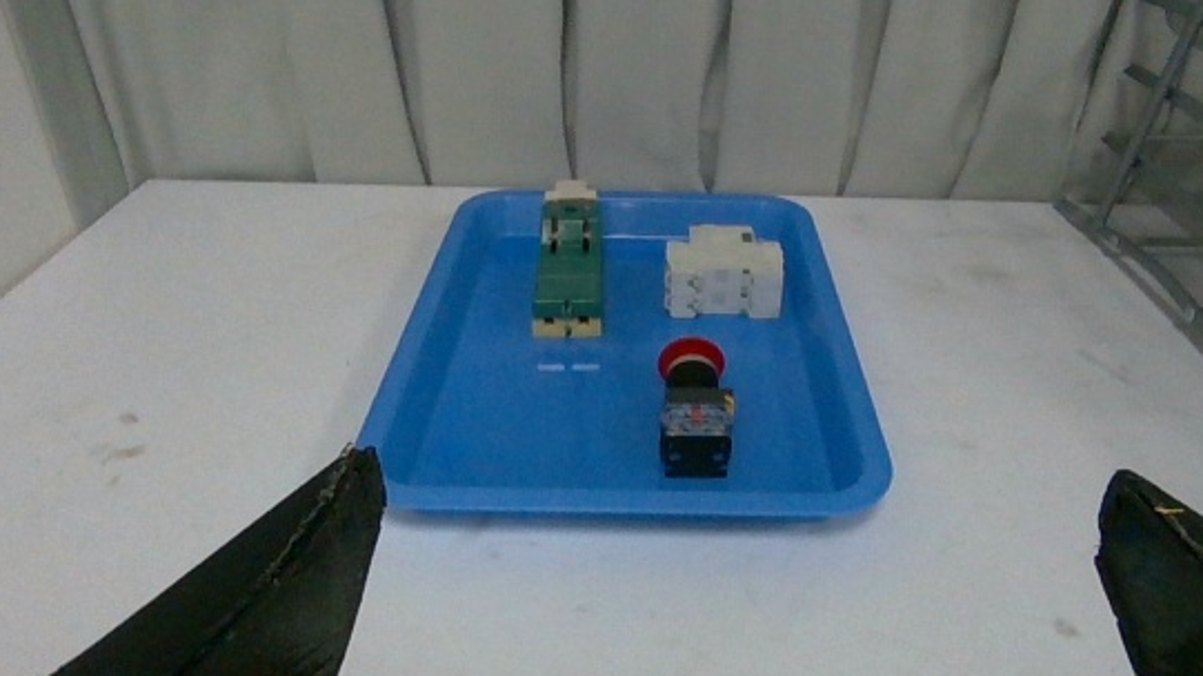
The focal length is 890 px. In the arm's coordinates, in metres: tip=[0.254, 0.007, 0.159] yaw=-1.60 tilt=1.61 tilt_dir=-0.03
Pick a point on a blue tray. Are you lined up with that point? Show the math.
Blue tray: at (505, 419)
Spot straight below the gripper: below the image
Offset right in the image ≈ -0.079 m
Offset up in the image ≈ 0.323 m
Image right, in the arm's axes = (cos(yaw), sin(yaw)) = (cos(-1.60), sin(-1.60)) = (-0.029, -1.000)
Image up, in the arm's axes = (-sin(yaw), cos(yaw)) = (1.000, -0.029)
Move = offset right × image right + offset up × image up = -0.079 × (-0.029, -1.000) + 0.323 × (1.000, -0.029) = (0.325, 0.070) m
New position = tip + move = (0.254, 0.007) + (0.325, 0.070) = (0.579, 0.077) m
Distance to move = √(0.325² + 0.070²) = 0.332 m
Lined up (within 0.02 m)? 0.332 ≥ 0.02, so no
